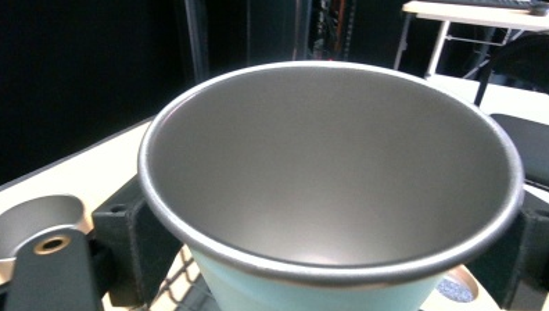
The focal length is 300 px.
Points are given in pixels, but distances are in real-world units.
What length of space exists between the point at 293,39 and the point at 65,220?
4.093ft

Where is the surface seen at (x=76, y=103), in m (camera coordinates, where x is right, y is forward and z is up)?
(-0.738, 1.132, 0.195)

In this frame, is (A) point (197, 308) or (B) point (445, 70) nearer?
(A) point (197, 308)

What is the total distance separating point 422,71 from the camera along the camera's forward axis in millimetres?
1693

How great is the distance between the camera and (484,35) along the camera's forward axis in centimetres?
152.3

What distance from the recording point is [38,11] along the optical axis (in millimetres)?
962

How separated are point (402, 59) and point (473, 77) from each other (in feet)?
1.266

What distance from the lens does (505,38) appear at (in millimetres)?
1482

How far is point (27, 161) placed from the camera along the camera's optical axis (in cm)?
106.1

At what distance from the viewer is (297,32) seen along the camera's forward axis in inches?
51.41

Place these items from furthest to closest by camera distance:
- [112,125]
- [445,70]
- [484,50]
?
[445,70]
[484,50]
[112,125]

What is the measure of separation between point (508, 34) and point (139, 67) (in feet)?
5.765

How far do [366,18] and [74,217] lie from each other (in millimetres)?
1781

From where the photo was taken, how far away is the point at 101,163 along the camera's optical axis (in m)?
0.479

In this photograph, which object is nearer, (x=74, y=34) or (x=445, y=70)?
(x=74, y=34)

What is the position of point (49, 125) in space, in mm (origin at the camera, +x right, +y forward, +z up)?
(-803, 1080, 106)

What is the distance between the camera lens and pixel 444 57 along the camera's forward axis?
5.488ft
